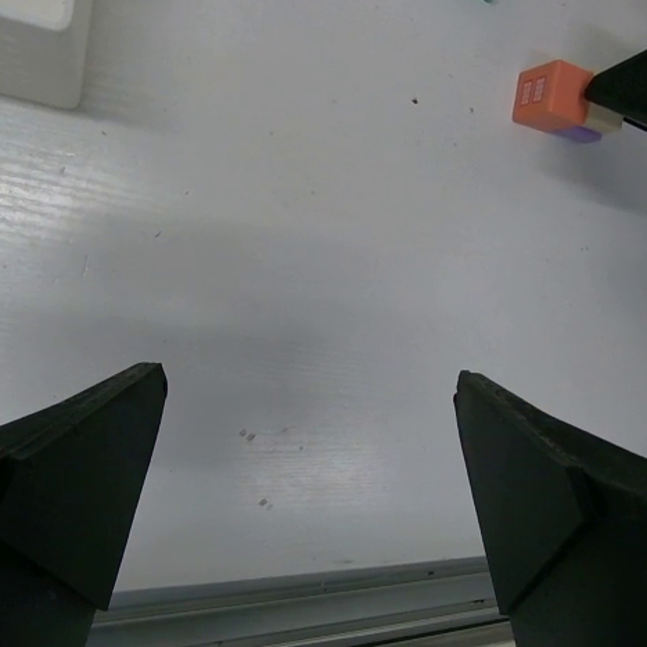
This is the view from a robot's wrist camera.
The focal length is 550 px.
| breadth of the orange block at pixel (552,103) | 4.0cm |
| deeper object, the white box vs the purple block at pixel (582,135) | the purple block |
